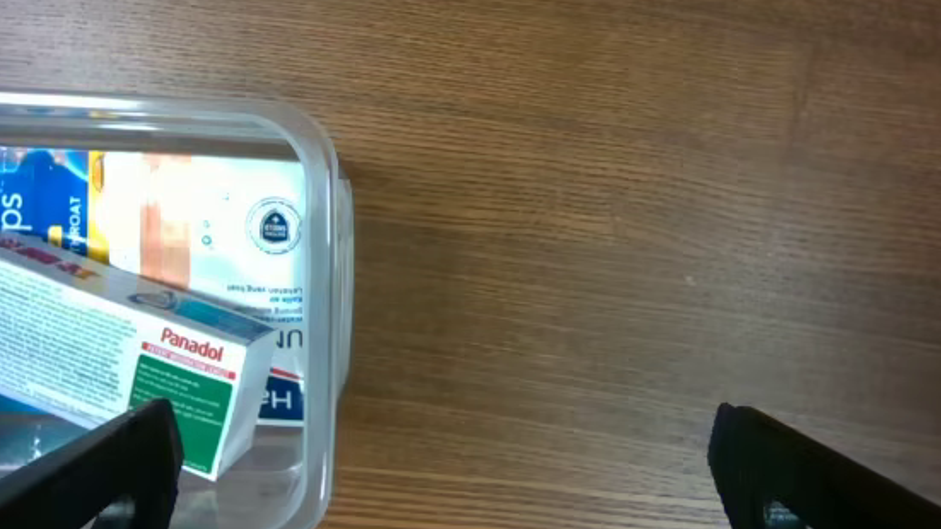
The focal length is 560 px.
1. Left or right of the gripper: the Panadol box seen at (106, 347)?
left
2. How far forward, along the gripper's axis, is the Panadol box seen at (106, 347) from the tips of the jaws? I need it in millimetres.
78
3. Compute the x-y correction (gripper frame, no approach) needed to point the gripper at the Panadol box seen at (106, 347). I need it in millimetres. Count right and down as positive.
(-119, 43)
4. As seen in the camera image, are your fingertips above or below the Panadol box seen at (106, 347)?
below
